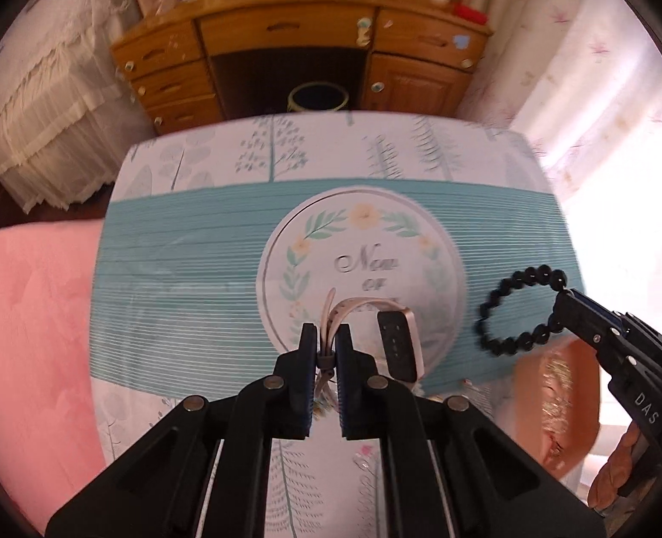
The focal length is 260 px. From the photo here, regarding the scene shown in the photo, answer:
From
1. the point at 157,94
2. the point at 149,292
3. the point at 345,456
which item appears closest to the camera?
the point at 345,456

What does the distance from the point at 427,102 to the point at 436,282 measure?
0.78 metres

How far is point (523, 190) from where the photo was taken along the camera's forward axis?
0.29 m

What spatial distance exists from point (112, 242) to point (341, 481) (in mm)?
369

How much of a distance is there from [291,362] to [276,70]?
2.815ft

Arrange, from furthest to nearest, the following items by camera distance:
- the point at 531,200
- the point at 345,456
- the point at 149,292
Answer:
the point at 531,200 > the point at 149,292 > the point at 345,456

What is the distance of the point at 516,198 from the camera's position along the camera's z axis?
284 millimetres

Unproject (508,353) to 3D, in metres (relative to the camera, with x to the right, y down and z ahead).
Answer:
(0.190, 0.092, 0.223)

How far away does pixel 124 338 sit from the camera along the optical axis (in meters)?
0.21

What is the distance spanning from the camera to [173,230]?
251mm

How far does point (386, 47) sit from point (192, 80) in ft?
2.07

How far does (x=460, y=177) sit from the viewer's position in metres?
0.29

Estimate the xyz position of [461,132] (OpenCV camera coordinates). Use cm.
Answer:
(19.4, -20.0, 31.4)

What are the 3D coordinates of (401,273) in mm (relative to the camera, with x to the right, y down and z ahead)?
(68, 4, 246)

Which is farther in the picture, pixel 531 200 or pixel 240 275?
pixel 531 200

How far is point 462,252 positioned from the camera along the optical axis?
0.26m

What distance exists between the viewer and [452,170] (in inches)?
11.38

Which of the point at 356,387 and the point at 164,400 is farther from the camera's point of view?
the point at 164,400

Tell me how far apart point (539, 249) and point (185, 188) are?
1.482 feet

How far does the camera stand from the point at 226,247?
0.813 feet

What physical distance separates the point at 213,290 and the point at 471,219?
0.948 ft

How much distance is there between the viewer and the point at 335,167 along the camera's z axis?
28.1cm
